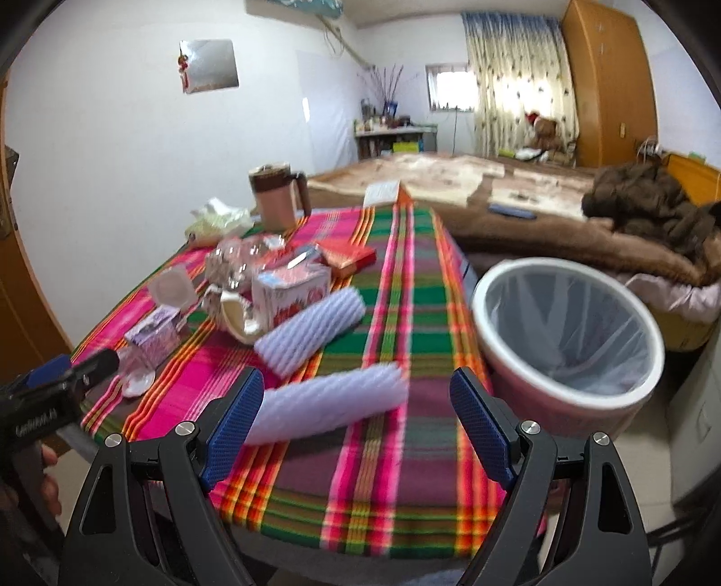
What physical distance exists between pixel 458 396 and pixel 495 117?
2.78 m

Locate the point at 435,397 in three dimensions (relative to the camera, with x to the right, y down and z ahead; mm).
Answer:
(59, 70, 185)

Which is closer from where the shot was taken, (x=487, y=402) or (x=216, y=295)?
(x=487, y=402)

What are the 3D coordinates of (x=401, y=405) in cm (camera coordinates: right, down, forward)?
(3.4, 7.4, 18.4)

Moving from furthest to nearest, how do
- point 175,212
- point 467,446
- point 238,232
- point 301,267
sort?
point 175,212 → point 238,232 → point 301,267 → point 467,446

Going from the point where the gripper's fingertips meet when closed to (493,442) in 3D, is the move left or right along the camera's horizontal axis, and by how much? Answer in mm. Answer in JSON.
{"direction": "right", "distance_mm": 42}

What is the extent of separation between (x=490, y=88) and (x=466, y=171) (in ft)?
5.15

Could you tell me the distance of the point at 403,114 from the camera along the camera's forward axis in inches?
93.02

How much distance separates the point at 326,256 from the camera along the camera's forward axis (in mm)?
327

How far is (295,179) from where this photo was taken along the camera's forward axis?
0.48m

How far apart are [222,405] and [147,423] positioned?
0.605 feet

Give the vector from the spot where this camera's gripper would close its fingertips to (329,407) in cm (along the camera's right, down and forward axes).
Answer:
(-1.6, 2.9, 3.0)

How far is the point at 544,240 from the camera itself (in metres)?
0.52

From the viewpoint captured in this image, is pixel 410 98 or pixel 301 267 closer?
pixel 301 267

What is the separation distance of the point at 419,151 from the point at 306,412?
2533mm

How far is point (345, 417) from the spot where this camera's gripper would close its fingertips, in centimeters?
5.0

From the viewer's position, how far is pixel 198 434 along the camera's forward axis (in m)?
0.07

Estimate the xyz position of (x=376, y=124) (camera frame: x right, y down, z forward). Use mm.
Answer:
(231, -1733, 2350)

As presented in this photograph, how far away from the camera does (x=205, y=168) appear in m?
1.26

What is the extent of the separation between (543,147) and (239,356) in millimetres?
2710

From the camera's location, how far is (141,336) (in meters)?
0.23

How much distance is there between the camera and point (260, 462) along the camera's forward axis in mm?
155

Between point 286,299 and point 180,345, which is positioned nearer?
point 286,299

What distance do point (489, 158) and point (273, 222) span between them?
5.569 feet

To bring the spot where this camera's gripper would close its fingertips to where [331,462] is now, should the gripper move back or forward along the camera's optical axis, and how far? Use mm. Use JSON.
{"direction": "forward", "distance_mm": 25}

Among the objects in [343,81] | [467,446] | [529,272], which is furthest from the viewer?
[343,81]

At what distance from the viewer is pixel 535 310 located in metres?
0.34
